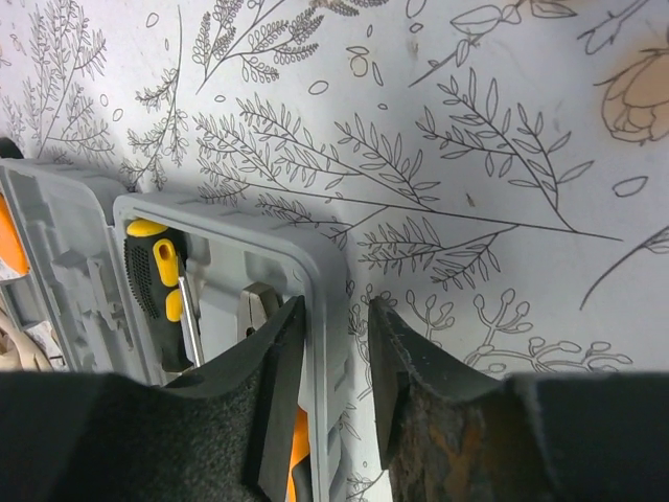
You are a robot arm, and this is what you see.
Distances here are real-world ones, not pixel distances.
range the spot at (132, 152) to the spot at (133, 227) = 1.9 inches
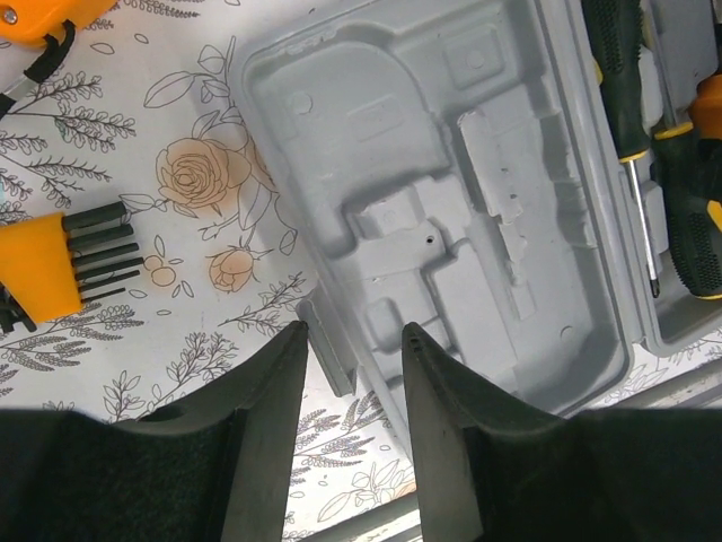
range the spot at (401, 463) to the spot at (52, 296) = 6.7 inches
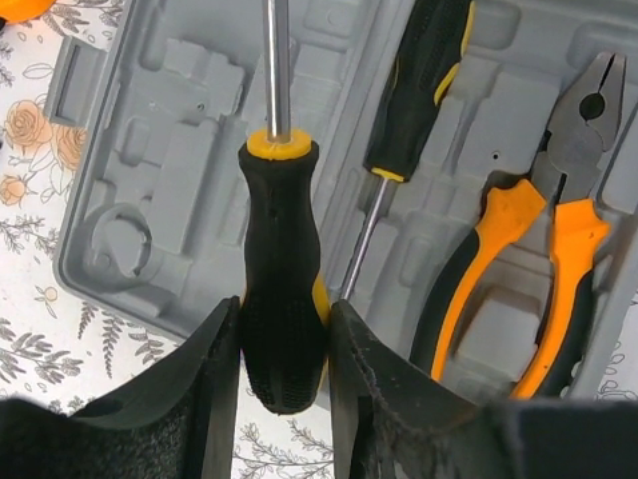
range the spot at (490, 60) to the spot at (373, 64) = 1.9 inches
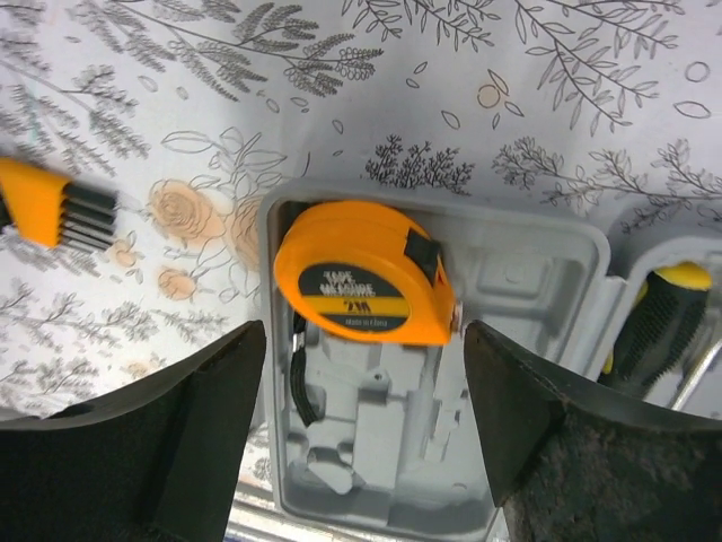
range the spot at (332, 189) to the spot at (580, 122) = 3.4 inches
